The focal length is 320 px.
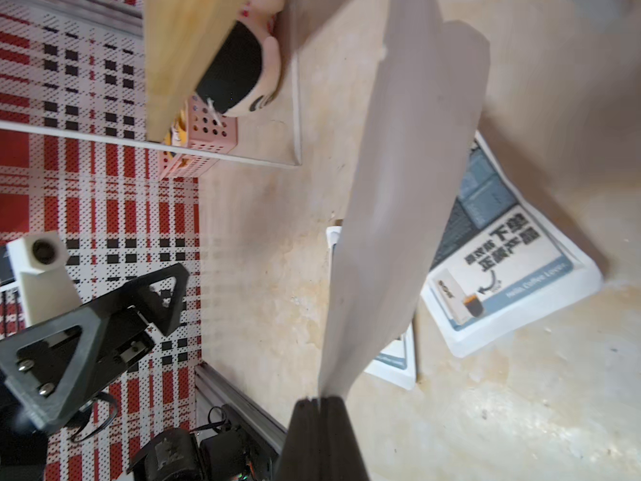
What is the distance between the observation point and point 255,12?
38.3 cm

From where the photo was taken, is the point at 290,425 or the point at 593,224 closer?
the point at 290,425

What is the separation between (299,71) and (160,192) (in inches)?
20.11

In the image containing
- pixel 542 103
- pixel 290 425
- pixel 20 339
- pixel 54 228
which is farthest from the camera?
pixel 54 228

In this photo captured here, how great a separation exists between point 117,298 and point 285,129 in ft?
0.86

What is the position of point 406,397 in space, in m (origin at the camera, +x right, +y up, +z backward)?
(0.070, -0.118, -0.261)

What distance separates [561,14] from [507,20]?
29 mm

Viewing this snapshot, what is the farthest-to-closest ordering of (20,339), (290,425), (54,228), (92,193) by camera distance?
(92,193) > (54,228) > (20,339) > (290,425)

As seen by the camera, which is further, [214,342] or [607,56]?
[214,342]

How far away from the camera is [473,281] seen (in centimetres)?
20.7

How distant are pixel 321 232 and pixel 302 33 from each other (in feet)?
0.74

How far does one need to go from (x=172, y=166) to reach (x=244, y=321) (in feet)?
0.96

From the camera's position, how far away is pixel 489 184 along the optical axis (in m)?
0.19

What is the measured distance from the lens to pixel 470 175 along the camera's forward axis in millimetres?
202

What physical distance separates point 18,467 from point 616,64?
524mm

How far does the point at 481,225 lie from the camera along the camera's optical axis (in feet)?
0.65

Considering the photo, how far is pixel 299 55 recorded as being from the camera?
388 mm

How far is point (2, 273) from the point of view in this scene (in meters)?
0.27

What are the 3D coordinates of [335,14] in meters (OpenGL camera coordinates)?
(0.016, 0.215, -0.330)

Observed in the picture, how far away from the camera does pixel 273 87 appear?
1.329 ft

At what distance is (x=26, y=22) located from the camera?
623 millimetres

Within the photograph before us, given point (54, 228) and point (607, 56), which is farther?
point (54, 228)

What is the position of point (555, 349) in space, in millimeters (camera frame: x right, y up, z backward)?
(129, -56, -179)
